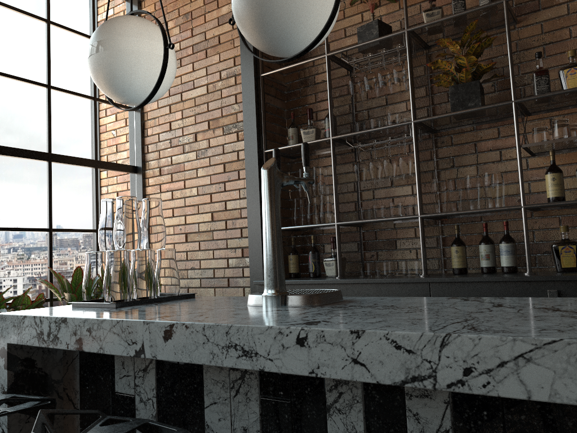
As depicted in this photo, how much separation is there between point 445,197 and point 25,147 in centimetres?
289

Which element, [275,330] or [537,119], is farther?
[537,119]

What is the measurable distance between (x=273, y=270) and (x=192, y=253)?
8.28 feet

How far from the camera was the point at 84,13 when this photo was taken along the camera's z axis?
13.3ft

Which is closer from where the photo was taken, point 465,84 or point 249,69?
point 465,84

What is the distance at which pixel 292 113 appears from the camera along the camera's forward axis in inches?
147

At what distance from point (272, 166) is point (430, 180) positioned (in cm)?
184

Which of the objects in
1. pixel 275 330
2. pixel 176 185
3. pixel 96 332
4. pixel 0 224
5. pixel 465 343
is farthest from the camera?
pixel 176 185

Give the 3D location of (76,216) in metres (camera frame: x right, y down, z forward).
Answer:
(-1.63, 0.00, 3.84)

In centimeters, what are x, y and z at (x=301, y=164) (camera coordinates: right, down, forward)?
(10, -40, 388)

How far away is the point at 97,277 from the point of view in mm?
1915

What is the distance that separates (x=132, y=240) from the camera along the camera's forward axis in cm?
192

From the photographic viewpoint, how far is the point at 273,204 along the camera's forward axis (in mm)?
1551

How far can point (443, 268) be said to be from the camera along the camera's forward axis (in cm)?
321

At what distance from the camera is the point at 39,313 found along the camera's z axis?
173 cm

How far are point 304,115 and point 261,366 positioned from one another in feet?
9.89

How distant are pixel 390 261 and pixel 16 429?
2305 millimetres

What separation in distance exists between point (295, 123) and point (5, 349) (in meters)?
2.51

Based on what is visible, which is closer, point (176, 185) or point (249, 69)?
point (249, 69)

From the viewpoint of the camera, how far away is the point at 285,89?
400 centimetres

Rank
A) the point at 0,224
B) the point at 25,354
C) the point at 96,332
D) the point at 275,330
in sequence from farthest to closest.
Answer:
the point at 0,224, the point at 25,354, the point at 96,332, the point at 275,330

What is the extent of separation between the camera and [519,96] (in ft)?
9.89

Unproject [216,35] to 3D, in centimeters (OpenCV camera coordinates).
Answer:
(-57, -141, 391)
